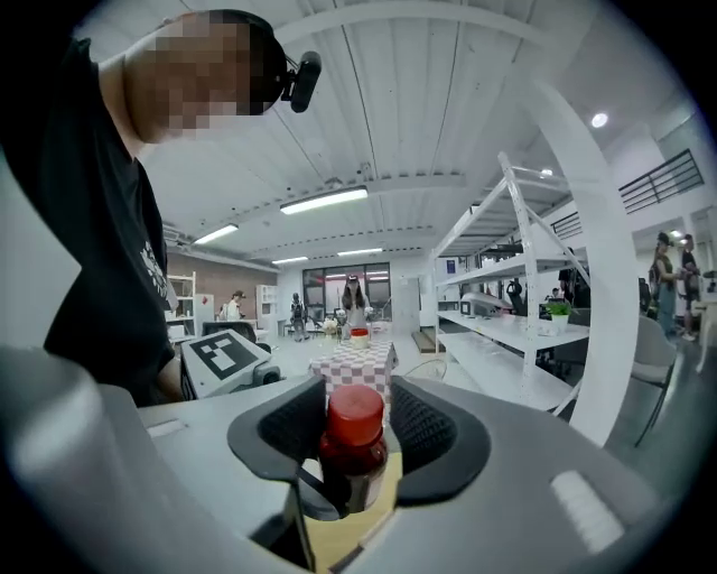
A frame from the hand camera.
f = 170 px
Question: Estimate the distance between the camera and the spot at pixel (437, 218). Report lengths in cm. Answer in a sentence.
Answer: In this image, the depth of the spot at pixel (437, 218) is roughly 321cm.

Question: Checking: how far is the spot at pixel (234, 327) from my camera right now, in cm? Answer in a sentence.
Answer: The z-distance from the camera to the spot at pixel (234, 327) is 85cm.

Question: Check which of the spot at pixel (261, 218) and the spot at pixel (285, 294) is farther from the camera. Answer in a sentence.
Answer: As for the spot at pixel (261, 218) and the spot at pixel (285, 294), the farther away is the spot at pixel (285, 294).

Question: Need the closer of the spot at pixel (262, 227) and the spot at pixel (333, 193) to the camera. Answer in a sentence.
Answer: Of the spot at pixel (262, 227) and the spot at pixel (333, 193), the shallower in depth is the spot at pixel (333, 193).

